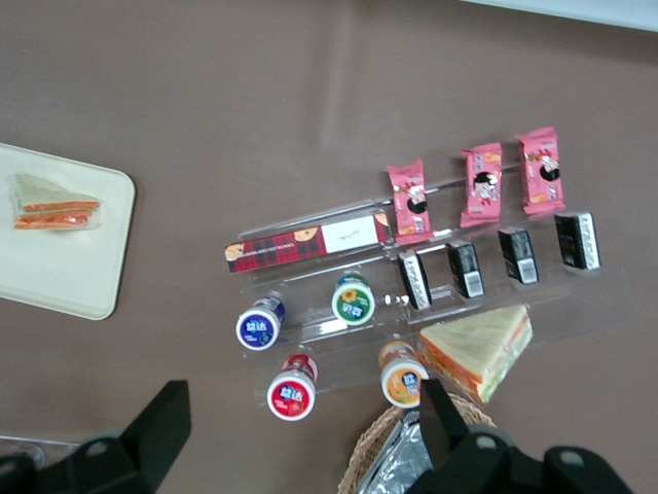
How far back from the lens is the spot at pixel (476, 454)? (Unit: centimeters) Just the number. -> 9.1
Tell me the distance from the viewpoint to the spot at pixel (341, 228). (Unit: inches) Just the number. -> 22.0
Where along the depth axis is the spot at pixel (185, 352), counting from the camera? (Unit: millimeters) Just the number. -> 703
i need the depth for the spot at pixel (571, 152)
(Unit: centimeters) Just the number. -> 64.2
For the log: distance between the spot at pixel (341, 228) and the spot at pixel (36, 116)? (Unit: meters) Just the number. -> 0.574
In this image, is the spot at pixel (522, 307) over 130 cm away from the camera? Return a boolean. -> false
